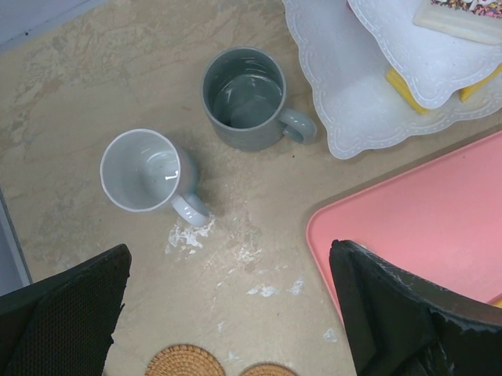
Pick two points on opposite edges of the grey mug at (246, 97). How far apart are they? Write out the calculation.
Actual size ≈ 11.5 cm
Endpoints: (220, 54), (274, 143)
Size in the image = √((274 − 220)² + (143 − 54)²) = 104 px
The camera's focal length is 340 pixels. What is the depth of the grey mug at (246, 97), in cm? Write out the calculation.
Depth = focal length × actual size ÷ size in the image = 340 × 11.5 ÷ 104 = 37.6 cm
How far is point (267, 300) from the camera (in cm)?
41.4
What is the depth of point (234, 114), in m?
0.42
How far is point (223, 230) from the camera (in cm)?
42.4
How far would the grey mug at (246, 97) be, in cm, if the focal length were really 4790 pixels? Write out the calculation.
Depth = focal length × actual size ÷ size in the image = 4790 × 11.5 ÷ 104 = 529.7 cm
